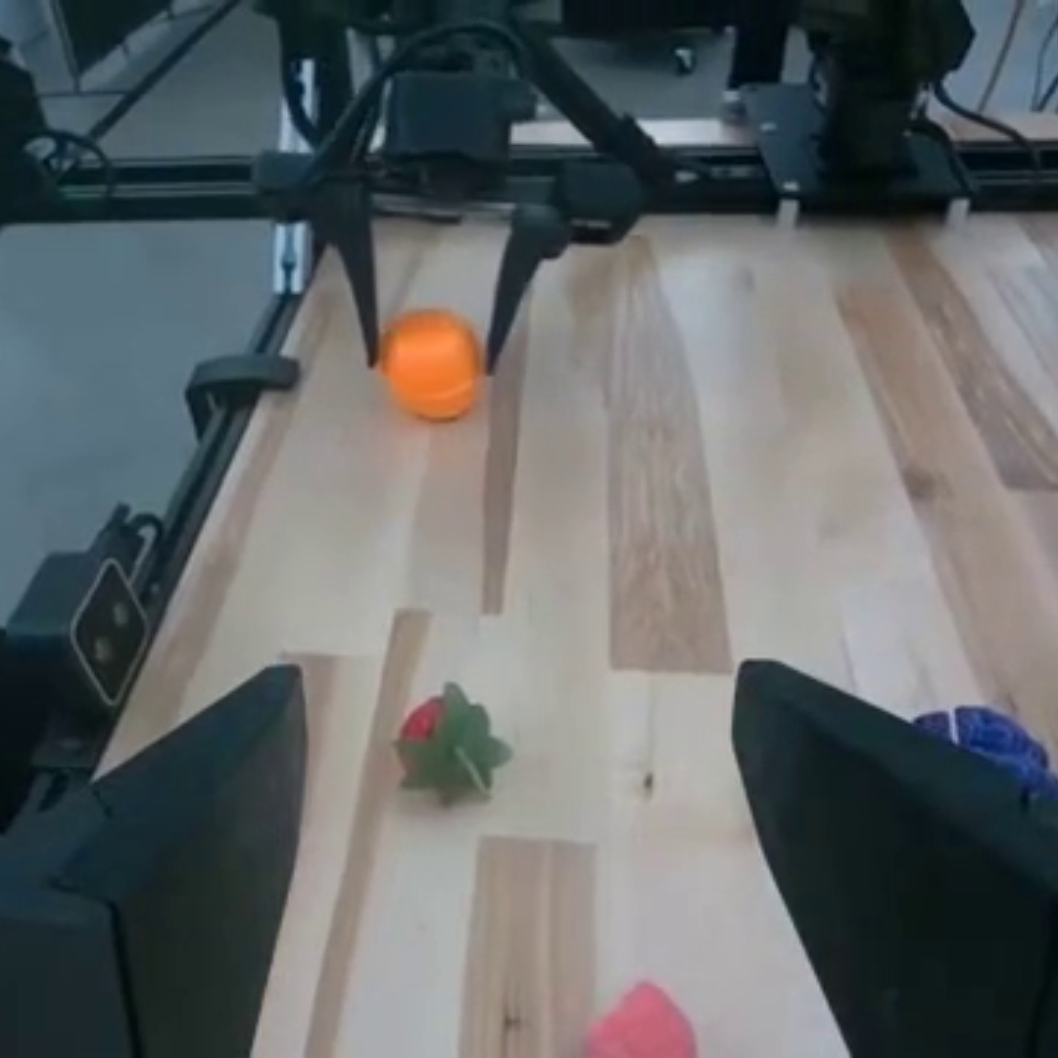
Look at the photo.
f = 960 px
Q: Grasp planning: width of the orange ball located at (433, 348) in centimetres? Digits only.
A: 5.2
Q: How far off is the orange ball located at (433, 348) from whoever took this picture in centimetres? Digits only.
A: 47.1
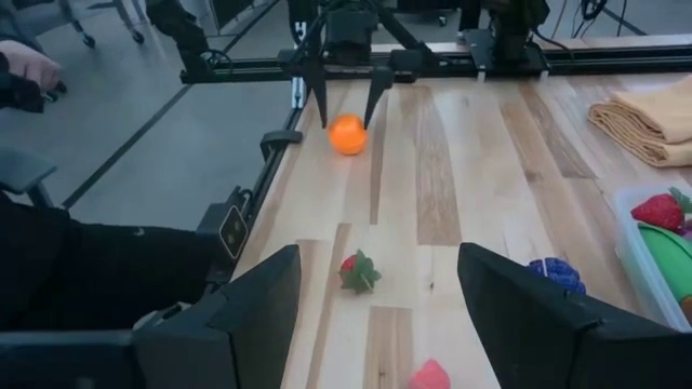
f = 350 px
Q: How far off is the orange ball located at (347, 129) from whoever took this picture in centimetres? Digits only.
A: 47.0
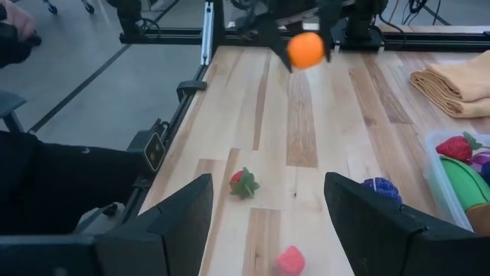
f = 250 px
Q: How far off is the strawberry located at (243, 185) from whoever took this picture in centimetres? Digits only.
A: 31.5
